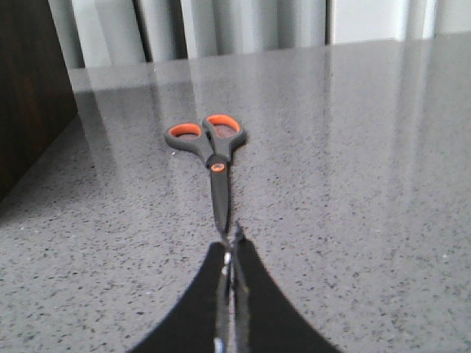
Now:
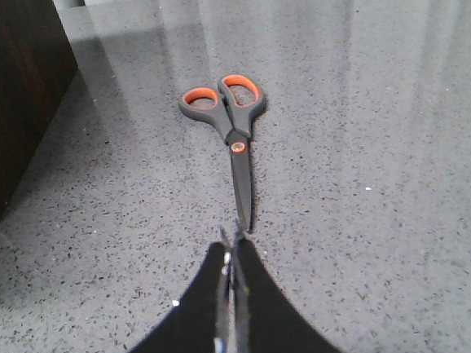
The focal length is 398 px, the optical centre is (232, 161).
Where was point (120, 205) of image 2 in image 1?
[100, 214]
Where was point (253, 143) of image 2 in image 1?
[232, 167]
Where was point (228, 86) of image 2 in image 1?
[212, 124]
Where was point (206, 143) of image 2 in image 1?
[188, 167]
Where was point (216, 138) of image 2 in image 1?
[198, 163]
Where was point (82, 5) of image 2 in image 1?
[82, 67]
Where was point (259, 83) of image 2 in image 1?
[241, 123]
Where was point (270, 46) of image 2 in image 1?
[253, 98]
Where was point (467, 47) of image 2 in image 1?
[429, 100]
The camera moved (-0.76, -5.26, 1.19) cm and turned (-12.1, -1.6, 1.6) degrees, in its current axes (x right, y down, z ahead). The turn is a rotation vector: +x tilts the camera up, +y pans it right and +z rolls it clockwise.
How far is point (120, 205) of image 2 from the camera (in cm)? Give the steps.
In image 1: (100, 214)
Lens distortion: small
Corrected for the turn = (100, 214) rotated by (12.1, 1.6, -1.6) degrees = (113, 133)
Parallax in y = 133 - 205 = -72 px
Pixels from centre = 133 - 161 = -28 px
Depth = (focal length * move down - pixels from centre * move ahead) / parallax = (398 * (-5.26) - (-28) * 1.19) / (-72) = (-2093.48 - (-33.32)) / (-72) = -2060.16 / (-72) = 28.6 cm
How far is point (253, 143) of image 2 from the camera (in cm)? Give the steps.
In image 1: (232, 167)
Lens distortion: small
Corrected for the turn = (232, 167) rotated by (12.1, 1.6, -1.6) degrees = (242, 82)
Parallax in y = 82 - 143 = -61 px
Pixels from centre = 82 - 161 = -79 px
Depth = (focal length * move down - pixels from centre * move ahead) / parallax = (398 * (-5.26) - (-79) * 1.19) / (-61) = (-2093.48 - (-94.01)) / (-61) = -1999.47 / (-61) = 32.8 cm
